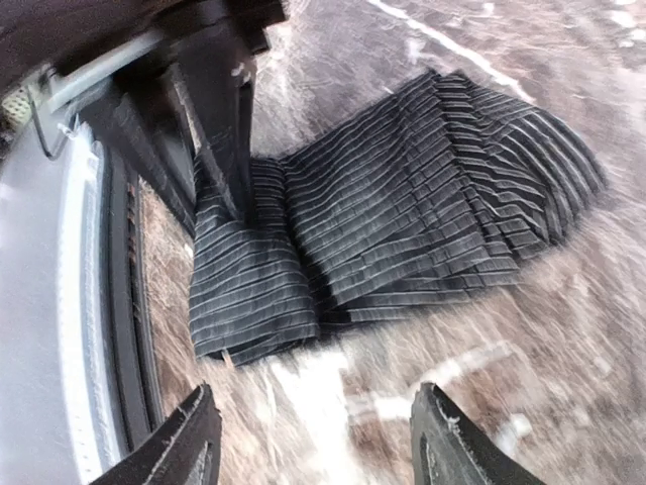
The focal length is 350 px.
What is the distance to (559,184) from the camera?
10.7cm

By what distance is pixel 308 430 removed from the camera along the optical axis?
0.135 metres

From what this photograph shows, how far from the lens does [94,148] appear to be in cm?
28.7

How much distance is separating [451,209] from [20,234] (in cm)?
50.4

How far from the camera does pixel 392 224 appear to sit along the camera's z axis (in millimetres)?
123

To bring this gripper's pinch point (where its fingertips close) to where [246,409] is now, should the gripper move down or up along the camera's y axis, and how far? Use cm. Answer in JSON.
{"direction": "down", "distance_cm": 2.8}

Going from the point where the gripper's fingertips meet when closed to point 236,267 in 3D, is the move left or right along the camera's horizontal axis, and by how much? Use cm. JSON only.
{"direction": "left", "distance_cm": 2.8}

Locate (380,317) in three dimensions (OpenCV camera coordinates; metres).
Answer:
(0.026, 0.029, 0.130)

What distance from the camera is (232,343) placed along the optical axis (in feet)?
0.382

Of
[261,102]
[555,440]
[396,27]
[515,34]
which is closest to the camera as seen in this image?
[555,440]

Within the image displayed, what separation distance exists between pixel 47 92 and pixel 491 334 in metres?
0.179

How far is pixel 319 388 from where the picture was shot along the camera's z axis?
13.8cm

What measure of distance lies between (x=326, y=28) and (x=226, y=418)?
0.769ft

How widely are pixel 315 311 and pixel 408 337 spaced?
0.131ft

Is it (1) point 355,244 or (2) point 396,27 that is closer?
(1) point 355,244

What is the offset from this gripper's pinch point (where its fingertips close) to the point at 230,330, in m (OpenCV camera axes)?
(-0.030, -0.020, 0.025)

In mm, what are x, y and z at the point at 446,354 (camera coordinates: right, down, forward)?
(51, 43, 121)

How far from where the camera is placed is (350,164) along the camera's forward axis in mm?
138

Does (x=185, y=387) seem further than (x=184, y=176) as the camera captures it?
Yes

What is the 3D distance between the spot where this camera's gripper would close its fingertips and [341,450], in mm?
50

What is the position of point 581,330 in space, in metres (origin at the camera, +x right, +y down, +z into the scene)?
(0.100, 0.033, 0.099)

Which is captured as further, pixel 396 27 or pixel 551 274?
pixel 396 27

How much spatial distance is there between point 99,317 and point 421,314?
0.716ft

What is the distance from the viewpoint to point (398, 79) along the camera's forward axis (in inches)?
6.34

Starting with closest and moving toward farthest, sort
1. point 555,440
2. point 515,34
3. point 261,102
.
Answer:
point 555,440 → point 515,34 → point 261,102

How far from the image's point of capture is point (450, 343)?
0.121 meters
